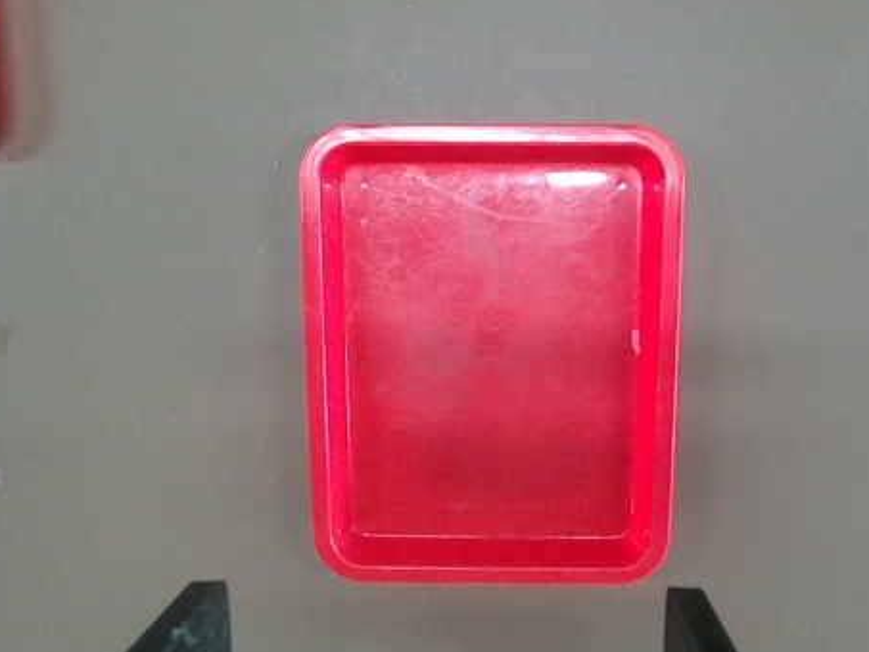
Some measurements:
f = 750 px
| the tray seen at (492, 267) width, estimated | 26 cm |
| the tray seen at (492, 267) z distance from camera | 54 cm |
